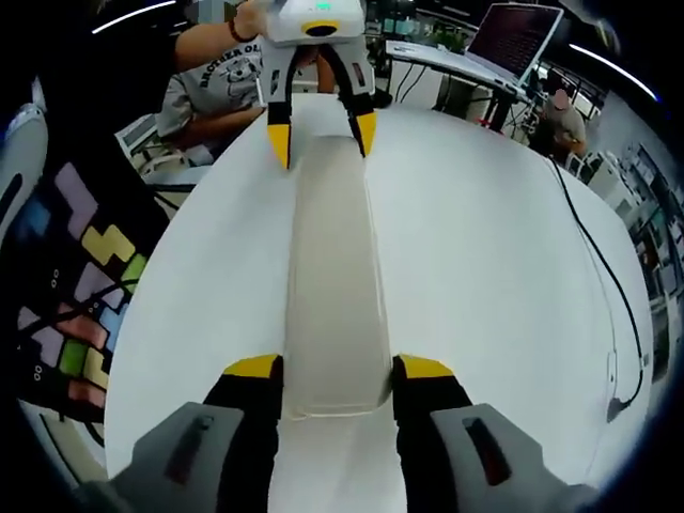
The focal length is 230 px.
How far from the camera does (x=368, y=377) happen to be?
10.3 cm

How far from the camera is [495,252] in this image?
0.175 meters

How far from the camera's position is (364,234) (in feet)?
0.497

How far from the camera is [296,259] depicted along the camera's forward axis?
0.140m

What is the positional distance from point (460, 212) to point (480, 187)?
66 millimetres

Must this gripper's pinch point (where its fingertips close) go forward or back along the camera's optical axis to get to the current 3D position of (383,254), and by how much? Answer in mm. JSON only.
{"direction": "forward", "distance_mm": 43}

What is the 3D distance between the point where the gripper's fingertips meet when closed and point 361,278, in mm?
43

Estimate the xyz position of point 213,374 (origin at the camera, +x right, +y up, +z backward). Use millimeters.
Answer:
(-85, -80, -118)

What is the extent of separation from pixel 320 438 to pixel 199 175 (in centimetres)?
42.4

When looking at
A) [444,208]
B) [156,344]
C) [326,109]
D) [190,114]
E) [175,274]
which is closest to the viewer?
[156,344]

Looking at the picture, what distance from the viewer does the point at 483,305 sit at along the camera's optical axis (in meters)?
0.149

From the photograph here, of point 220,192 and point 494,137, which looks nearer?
point 220,192

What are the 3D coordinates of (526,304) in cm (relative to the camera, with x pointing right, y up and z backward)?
(16.8, -4.4, -14.9)

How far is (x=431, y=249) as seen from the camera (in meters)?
0.175

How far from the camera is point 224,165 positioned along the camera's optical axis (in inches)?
9.07

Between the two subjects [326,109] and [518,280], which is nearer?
[518,280]

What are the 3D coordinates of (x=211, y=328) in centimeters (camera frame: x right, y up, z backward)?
(-9.1, -5.1, -13.5)

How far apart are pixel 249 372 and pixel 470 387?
140mm

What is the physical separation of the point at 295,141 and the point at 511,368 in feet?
1.069

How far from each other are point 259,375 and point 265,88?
21.8 cm

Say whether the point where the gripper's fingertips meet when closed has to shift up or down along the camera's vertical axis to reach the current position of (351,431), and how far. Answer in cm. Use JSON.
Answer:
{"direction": "down", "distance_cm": 5.0}

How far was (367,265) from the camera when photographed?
14.0 cm

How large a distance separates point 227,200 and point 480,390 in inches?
10.68

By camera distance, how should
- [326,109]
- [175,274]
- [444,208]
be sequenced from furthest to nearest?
[326,109], [444,208], [175,274]

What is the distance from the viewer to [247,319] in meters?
0.141

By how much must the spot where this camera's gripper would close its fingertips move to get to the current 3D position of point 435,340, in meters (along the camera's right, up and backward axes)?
(0.054, -0.002, -0.009)

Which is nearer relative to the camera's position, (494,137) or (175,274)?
(175,274)
